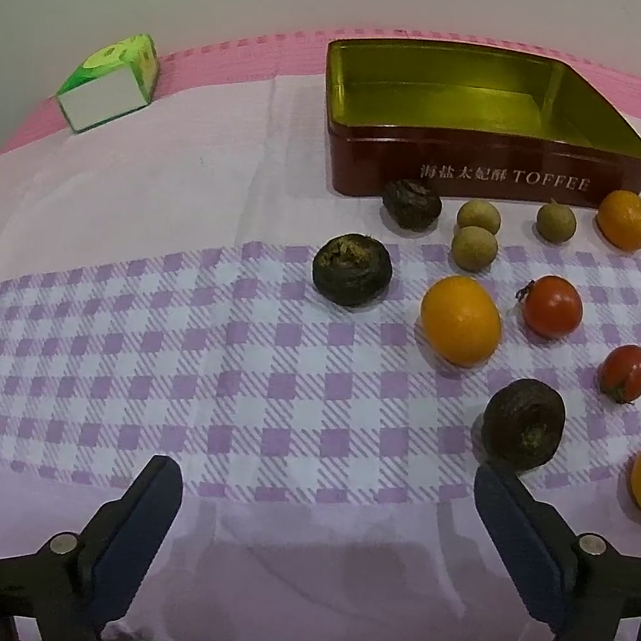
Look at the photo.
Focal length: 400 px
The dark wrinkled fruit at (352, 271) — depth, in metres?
Around 0.18 m.

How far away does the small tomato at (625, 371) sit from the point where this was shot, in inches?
6 in from the camera.

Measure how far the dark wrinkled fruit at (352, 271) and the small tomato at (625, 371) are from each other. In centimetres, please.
My estimate is 14 cm.

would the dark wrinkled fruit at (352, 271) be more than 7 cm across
nope

